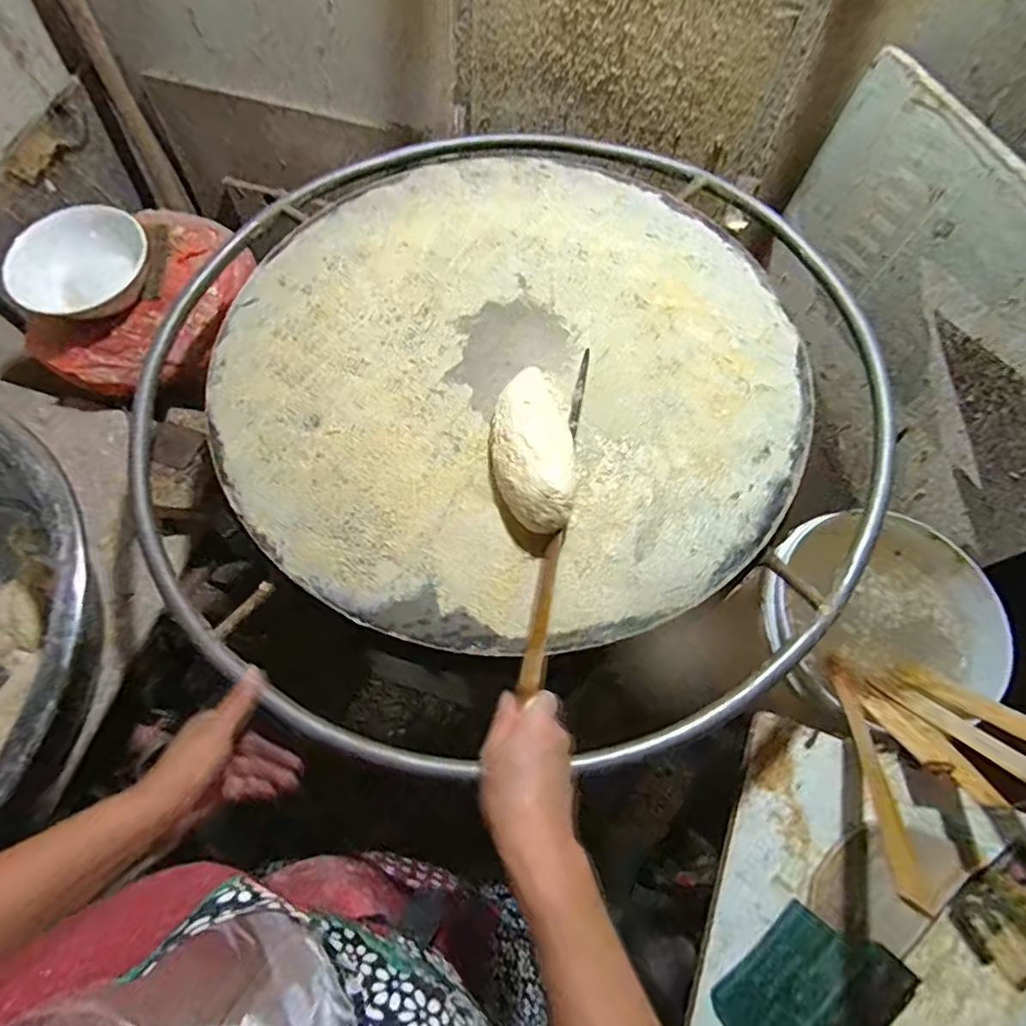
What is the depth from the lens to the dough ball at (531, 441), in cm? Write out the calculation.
Edges: (530, 366), (537, 535)
Actual span across the line of sight ≈ 16.2 cm
Apparent span = √((537 − 530)² + (535 − 366)²) = 169 px
Focal length ≈ 560 px
Depth = focal length × actual span ÷ apparent span = 560 × 16.2 ÷ 169 = 53.7 cm
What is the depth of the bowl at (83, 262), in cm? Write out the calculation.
Edges: (2, 262), (147, 262)
Actual span across the line of sight ≈ 20.1 cm
Apparent span = 147 − 2 = 145 px
Depth = focal length × actual span ÷ apparent span = 560 × 20.1 ÷ 145 = 77.6 cm
